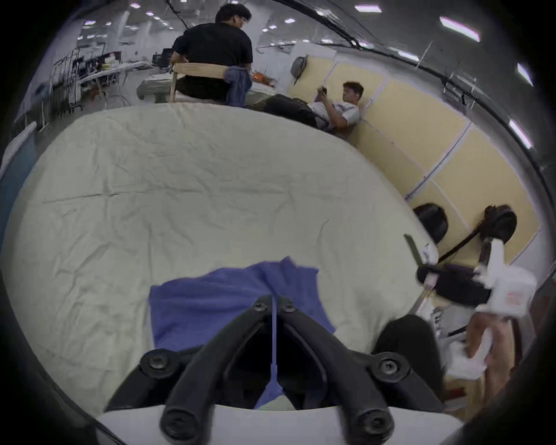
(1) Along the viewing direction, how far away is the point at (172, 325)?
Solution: 15.8 cm
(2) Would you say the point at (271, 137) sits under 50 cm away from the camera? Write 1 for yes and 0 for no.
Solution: 0
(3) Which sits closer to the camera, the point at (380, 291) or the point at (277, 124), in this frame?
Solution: the point at (380, 291)
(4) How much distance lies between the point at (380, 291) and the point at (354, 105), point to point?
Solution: 170.2 cm
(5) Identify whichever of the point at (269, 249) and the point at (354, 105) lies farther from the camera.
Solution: the point at (354, 105)
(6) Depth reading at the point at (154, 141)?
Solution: 36.5 cm
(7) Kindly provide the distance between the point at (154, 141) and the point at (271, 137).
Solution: 45.8 cm
